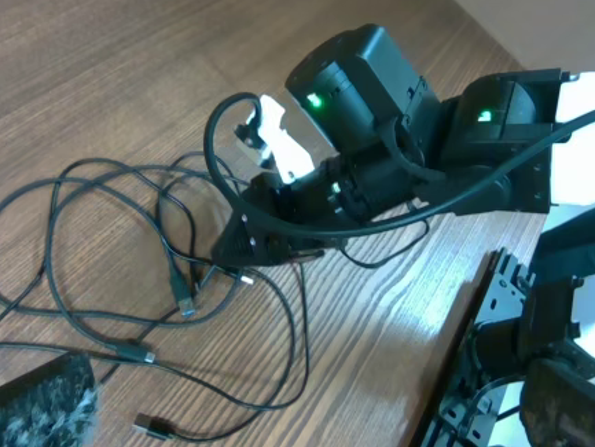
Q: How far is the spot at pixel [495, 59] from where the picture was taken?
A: approx. 76.3 cm
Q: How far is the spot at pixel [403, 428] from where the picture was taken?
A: approx. 45.5 cm
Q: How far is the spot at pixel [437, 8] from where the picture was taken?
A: approx. 75.2 cm
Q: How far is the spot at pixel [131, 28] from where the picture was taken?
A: approx. 50.5 cm
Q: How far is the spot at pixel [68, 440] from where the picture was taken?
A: approx. 8.7 cm
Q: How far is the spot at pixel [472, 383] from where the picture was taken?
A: approx. 46.8 cm
